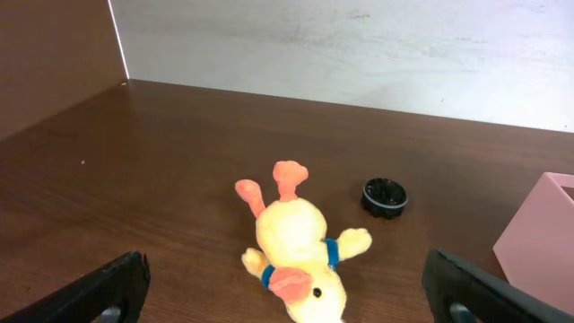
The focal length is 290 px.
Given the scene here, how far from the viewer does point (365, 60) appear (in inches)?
22.07

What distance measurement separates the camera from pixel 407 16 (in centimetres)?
50.6

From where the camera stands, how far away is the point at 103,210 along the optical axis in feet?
1.123

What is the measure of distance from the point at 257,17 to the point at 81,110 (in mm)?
385

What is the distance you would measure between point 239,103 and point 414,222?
410mm

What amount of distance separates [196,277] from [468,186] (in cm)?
36.8

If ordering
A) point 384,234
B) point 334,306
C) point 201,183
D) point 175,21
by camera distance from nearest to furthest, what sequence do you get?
1. point 334,306
2. point 384,234
3. point 201,183
4. point 175,21

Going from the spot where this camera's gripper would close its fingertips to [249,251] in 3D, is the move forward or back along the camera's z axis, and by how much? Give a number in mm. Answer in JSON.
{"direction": "forward", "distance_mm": 170}

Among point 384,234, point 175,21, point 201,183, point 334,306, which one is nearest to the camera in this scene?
point 334,306

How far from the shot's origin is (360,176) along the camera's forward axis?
0.413 m

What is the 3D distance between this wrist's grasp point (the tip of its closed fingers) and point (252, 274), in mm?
180

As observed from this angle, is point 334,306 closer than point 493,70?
Yes

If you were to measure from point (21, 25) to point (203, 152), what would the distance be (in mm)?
374

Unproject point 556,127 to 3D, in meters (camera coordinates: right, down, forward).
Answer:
(0.507, -0.065, 0.545)

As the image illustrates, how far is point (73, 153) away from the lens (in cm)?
43.7

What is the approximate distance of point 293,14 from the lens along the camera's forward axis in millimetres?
548

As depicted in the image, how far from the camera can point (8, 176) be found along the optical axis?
0.389m

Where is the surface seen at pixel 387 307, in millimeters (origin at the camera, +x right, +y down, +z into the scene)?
(88, 129, 257)

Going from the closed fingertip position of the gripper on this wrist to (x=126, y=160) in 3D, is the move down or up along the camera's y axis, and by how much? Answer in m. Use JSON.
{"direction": "up", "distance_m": 0.037}

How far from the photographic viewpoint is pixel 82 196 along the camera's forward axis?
1.182 feet

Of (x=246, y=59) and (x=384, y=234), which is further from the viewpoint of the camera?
(x=246, y=59)

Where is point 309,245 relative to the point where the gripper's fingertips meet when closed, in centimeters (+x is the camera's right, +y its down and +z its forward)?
(1.9, 3.7, 15.3)

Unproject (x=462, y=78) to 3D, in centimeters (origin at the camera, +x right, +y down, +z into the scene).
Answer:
(32.3, -15.6, 53.8)

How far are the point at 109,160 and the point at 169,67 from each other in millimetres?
321

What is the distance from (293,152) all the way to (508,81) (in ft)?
1.371

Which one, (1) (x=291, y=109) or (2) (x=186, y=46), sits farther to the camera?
(2) (x=186, y=46)

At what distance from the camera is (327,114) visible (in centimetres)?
57.2
